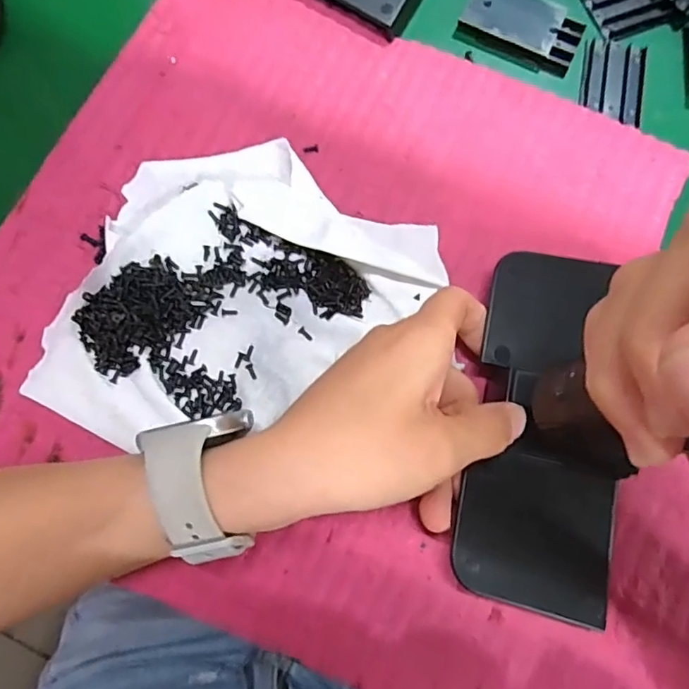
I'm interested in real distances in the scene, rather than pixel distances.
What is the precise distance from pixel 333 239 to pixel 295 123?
8.4 centimetres

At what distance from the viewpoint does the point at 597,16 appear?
0.335m

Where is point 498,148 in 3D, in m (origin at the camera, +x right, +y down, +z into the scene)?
(0.084, -0.107, 0.306)

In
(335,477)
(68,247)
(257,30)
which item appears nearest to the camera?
(335,477)

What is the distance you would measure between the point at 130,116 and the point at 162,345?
132 mm

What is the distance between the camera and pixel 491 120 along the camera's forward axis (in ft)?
1.020

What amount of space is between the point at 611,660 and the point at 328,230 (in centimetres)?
23.5

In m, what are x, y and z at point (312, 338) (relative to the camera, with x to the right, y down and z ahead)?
(-0.016, -0.003, 0.277)

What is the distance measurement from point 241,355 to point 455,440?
0.118 m

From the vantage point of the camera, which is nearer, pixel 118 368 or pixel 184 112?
pixel 118 368

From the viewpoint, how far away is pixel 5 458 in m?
0.261

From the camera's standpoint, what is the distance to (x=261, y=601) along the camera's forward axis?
0.813 feet

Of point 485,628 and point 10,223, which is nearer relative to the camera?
point 485,628

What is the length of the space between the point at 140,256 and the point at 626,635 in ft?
0.961

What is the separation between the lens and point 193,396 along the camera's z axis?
267 millimetres

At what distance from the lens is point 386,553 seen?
0.256 m

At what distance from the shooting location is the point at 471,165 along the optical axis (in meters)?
0.305

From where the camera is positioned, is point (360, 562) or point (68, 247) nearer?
point (360, 562)

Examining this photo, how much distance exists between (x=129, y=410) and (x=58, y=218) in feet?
0.356

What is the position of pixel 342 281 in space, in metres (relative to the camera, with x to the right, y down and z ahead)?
(-0.001, -0.031, 0.279)

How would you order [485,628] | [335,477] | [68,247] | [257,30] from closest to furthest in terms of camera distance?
1. [335,477]
2. [485,628]
3. [68,247]
4. [257,30]

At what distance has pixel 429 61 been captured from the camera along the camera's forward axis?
12.65 inches

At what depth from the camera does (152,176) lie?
294 mm
